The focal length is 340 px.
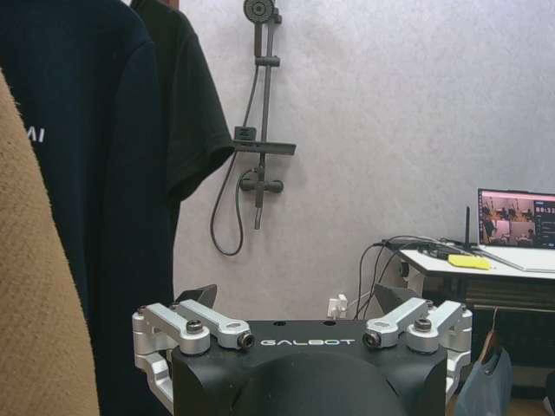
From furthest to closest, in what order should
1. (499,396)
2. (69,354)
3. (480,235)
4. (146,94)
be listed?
(480,235), (499,396), (146,94), (69,354)

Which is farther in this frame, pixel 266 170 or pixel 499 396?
pixel 266 170

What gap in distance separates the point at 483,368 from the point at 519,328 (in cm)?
19.2

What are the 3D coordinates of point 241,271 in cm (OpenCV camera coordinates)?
(-17.6, 28.1, 162.4)

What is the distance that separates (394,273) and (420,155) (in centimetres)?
55.1

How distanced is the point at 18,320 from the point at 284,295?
4.844ft

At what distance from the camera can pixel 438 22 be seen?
1485mm

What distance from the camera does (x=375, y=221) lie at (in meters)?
1.59

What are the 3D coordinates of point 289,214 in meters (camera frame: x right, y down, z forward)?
(0.049, 0.009, 1.591)

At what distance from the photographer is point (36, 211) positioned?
0.22 m

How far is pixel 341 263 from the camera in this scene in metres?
1.61

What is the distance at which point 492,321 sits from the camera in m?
1.09

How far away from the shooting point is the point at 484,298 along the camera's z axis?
3.666ft

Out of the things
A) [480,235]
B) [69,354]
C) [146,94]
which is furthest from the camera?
[480,235]

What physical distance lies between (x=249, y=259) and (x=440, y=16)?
1383 millimetres

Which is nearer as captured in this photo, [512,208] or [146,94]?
[146,94]

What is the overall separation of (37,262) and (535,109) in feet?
6.26

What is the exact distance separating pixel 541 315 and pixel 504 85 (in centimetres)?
100.4

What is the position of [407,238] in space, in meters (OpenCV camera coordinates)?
(0.583, 0.119, 1.549)

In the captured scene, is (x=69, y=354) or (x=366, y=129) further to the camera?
(x=366, y=129)

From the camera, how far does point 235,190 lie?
1558 mm

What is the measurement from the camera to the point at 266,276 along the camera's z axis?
1.62m

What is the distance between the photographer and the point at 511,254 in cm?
126.1
